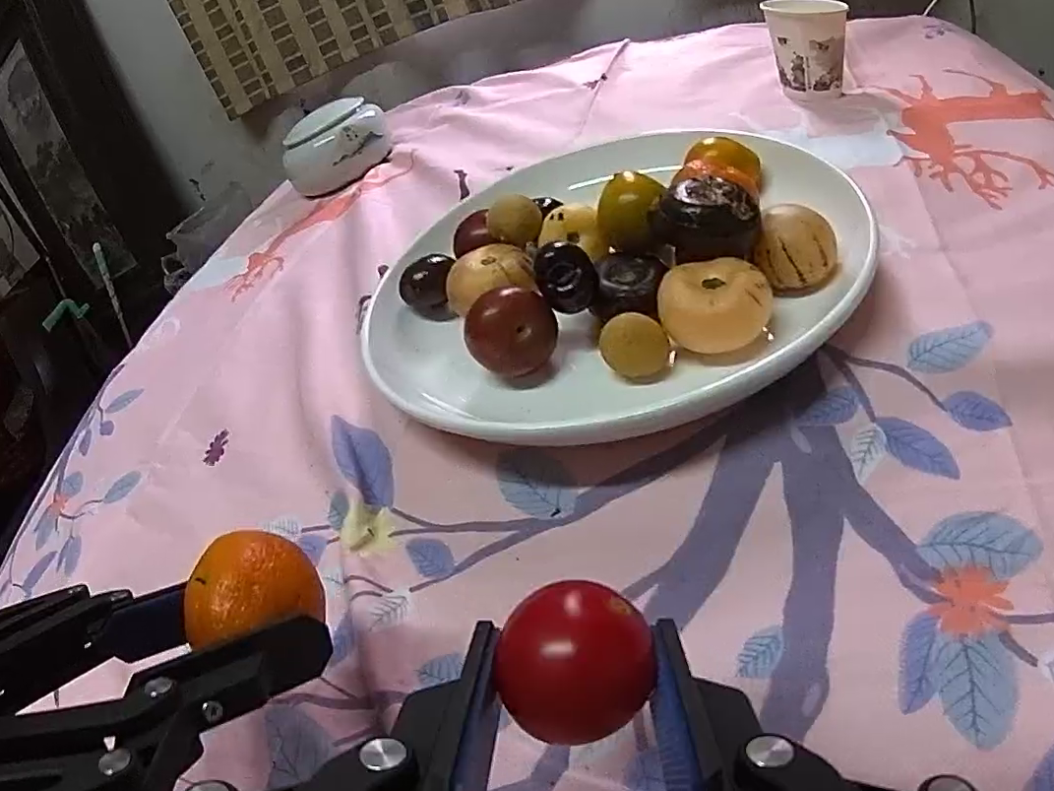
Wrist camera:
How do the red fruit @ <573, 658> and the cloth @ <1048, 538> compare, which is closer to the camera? The red fruit.
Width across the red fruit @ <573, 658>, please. Roughly 3.1 centimeters.
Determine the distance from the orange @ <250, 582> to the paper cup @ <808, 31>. Roughly 49.6 centimeters.
